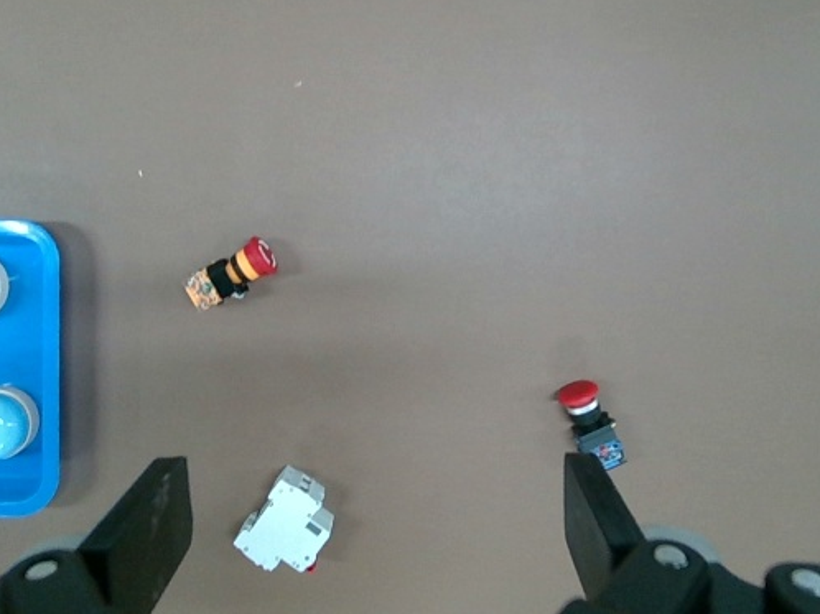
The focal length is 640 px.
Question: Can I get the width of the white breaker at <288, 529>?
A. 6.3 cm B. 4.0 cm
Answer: A. 6.3 cm

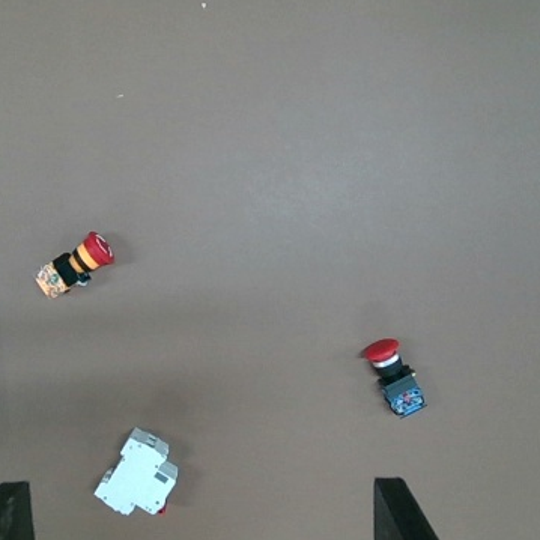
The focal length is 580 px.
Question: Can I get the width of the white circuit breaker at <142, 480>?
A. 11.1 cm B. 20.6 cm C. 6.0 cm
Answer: C. 6.0 cm

